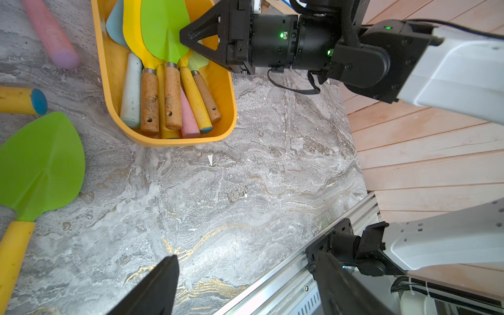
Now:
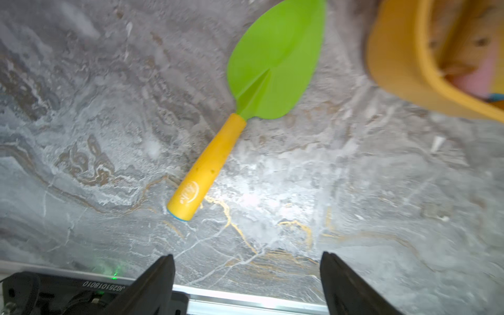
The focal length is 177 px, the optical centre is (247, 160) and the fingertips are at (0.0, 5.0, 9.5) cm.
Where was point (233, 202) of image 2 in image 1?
[60, 298]
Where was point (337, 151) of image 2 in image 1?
[145, 197]
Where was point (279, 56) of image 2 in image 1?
[46, 160]
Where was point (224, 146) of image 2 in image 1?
[15, 254]
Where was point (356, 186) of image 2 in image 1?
[176, 211]
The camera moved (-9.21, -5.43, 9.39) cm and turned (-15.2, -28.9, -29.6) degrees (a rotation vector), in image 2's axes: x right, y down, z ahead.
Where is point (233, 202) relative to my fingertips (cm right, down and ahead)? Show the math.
In image 1: (60, 298)
Lens distortion: small
With the camera's turn undone = (60, 298) rotated by (15.2, 28.9, 29.6) degrees = (180, 157)
Disparity in x = 180 - 233 = -53 px
Pixels from centre = 180 - 247 = -67 px
Depth = (focal length * move right - pixels from centre * move ahead) / disparity = (177 * (-9.21) - (-67) * 9.39) / (-53) = (-1630.17 - (-629.13)) / (-53) = -1001.04 / (-53) = 18.9 cm
Right of the camera: about -1.5 cm
Down from the camera: about 4.1 cm
From the fingertips = (right, down, depth) - fingertips = (-1.5, 4.1, 18.9) - (0.0, 5.0, 9.5) = (-1.5, -0.9, 9.4) cm
Is that point where the fingertips would close? no
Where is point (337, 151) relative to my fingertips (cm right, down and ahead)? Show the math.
In image 1: (145, 197)
Lens distortion: small
With the camera's turn undone = (145, 197) rotated by (15.2, 28.9, 29.6) degrees = (248, 122)
Disparity in x = 248 - 337 = -89 px
Pixels from centre = 248 - 247 = 1 px
Depth = (focal length * move right - pixels from centre * move ahead) / disparity = (177 * (-9.21) - 1 * 9.39) / (-89) = (-1630.17 - 9.39) / (-89) = -1639.56 / (-89) = 18.4 cm
Right of the camera = (x - centre x) * depth / focal length = (337 - 247) * 18.4 / 177 = 9.4 cm
Down from the camera = (y - centre y) * depth / focal length = (151 - 160) * 18.4 / 177 = -0.9 cm
From the fingertips = (right, down, depth) - fingertips = (9.4, -0.9, 18.4) - (0.0, 5.0, 9.5) = (9.4, -5.9, 8.9) cm
Is that point where the fingertips would close? no
